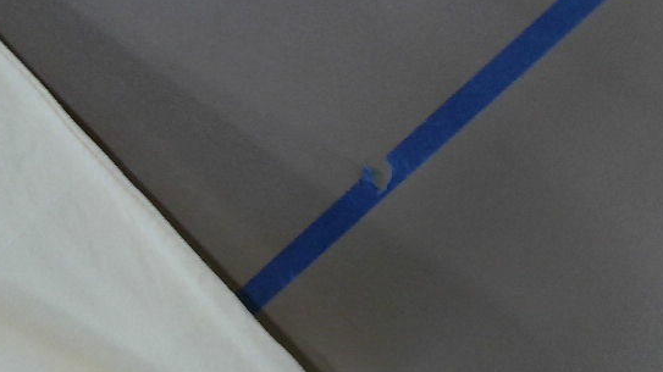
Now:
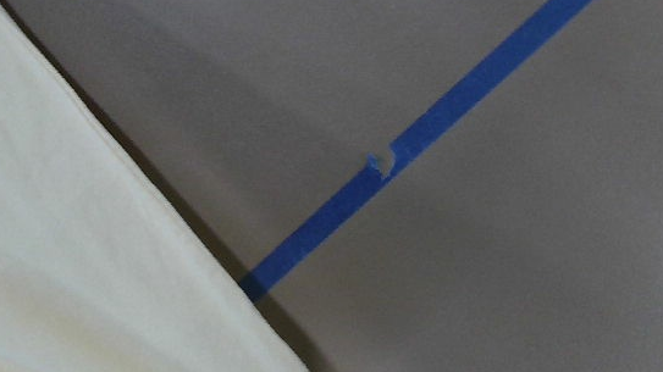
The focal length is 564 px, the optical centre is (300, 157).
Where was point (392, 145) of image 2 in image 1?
[389, 157]
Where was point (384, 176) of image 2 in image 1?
[380, 190]
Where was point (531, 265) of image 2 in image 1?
[540, 286]
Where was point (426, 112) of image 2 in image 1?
[426, 121]
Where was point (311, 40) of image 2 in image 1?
[301, 43]
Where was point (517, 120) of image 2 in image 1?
[524, 129]
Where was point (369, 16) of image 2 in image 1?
[363, 16]
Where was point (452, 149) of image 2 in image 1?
[454, 160]
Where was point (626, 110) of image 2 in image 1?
[642, 118]
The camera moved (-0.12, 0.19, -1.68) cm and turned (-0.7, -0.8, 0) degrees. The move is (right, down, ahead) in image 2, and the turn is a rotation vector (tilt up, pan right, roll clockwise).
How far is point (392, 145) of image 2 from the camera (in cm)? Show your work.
In image 1: (389, 157)
Lens distortion: small
Corrected for the turn = (389, 157) rotated by (0.7, 0.8, 0) degrees = (397, 150)
Parallax in x = 397 - 392 = 5 px, too small to triangulate
Depth by eye ≈ 20.9 cm
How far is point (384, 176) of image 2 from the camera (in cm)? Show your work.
In image 1: (380, 190)
Lens distortion: small
Corrected for the turn = (380, 190) rotated by (0.7, 0.8, 0) degrees = (388, 183)
Parallax in y = 183 - 176 = 7 px, too small to triangulate
Depth by eye ≈ 21.0 cm
